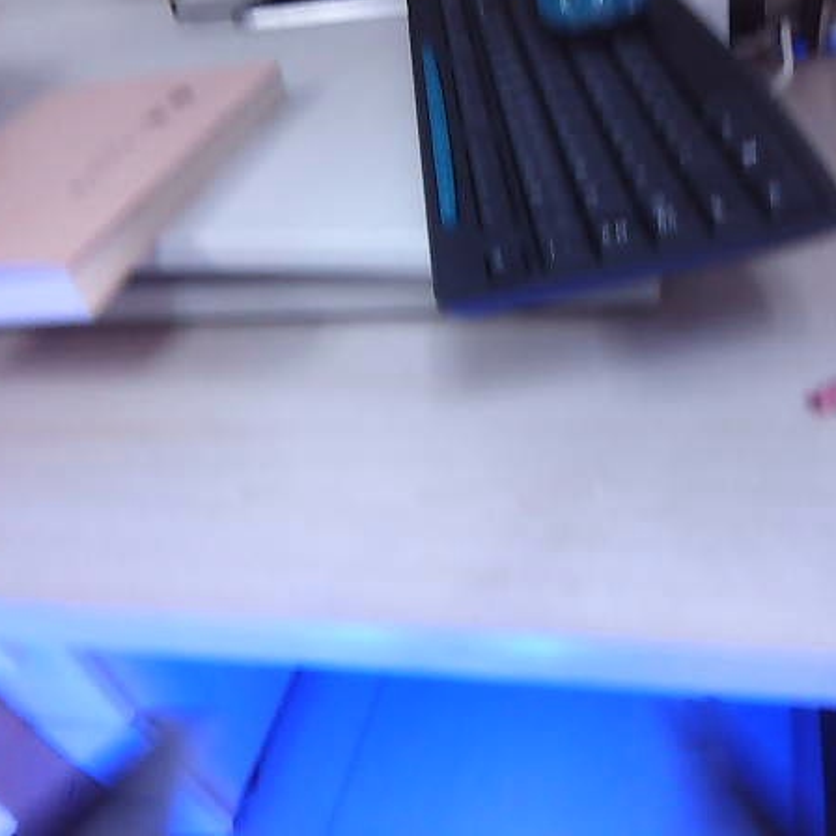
**which way from the small pink scrap at (x=831, y=398) is the gripper in the image, left or right?**
Left

**The small pink scrap at (x=831, y=398) is where the book at (x=86, y=165) has to end up. Which way does it move, left or right?**
Right

**As seen in the frame, should the small pink scrap at (x=831, y=398) be carried up or down to reach the book at (x=86, y=165)?**
Up

